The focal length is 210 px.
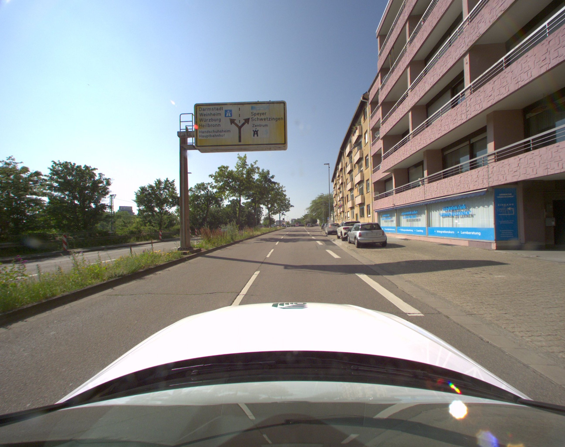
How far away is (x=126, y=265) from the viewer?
6616 millimetres

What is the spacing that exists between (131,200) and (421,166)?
108 ft

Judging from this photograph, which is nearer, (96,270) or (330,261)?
(96,270)

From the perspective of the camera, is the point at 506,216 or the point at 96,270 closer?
the point at 96,270

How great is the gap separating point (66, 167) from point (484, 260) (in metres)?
30.8

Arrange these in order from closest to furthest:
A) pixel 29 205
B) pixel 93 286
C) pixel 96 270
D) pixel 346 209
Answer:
pixel 93 286, pixel 96 270, pixel 29 205, pixel 346 209

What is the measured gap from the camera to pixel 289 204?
64.3 metres

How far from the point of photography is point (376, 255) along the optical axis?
9.58 meters

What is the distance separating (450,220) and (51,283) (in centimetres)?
1528

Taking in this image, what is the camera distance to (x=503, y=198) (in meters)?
8.69

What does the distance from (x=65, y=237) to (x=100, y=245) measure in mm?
2561

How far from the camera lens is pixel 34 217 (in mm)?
17207

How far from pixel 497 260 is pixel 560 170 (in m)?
3.11

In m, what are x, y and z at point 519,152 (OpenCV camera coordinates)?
(9.37, -2.78, 8.51)

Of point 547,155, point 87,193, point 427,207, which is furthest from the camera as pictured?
point 87,193

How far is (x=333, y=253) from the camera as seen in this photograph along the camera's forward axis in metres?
10.7

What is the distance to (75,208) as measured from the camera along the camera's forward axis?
2351 centimetres

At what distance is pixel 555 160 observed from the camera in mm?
6451

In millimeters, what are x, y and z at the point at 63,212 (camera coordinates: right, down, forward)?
(-23023, -954, 21802)

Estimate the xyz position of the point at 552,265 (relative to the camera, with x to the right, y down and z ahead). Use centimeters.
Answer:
(732, 116, 582)

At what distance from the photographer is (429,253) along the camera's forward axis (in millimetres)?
8970

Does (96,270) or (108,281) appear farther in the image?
(96,270)

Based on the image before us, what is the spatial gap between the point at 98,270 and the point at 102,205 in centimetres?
2159
